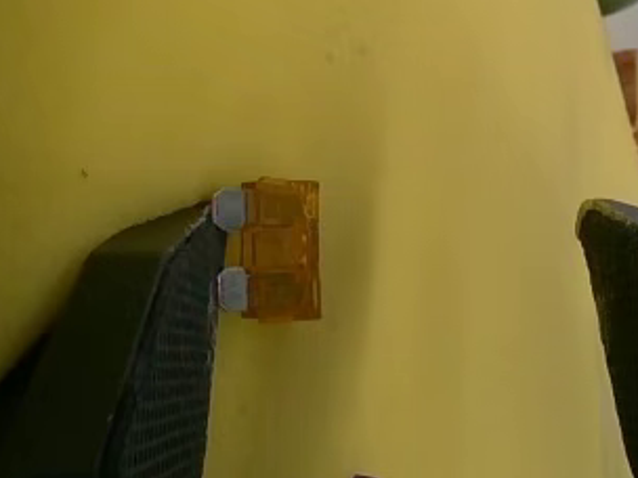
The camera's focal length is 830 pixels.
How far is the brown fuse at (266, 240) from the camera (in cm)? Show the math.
Physical size ≈ 1.6 cm
Edges: (264, 179), (269, 321)
Size in pixels = √((269 − 264)² + (321 − 179)²) = 142 px
Distance = focal length × physical size / size in pixels = 830 × 1.6 / 142 = 9.4 cm
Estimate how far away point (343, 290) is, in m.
0.128
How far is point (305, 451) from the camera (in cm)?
11.4
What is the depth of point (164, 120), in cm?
9.6
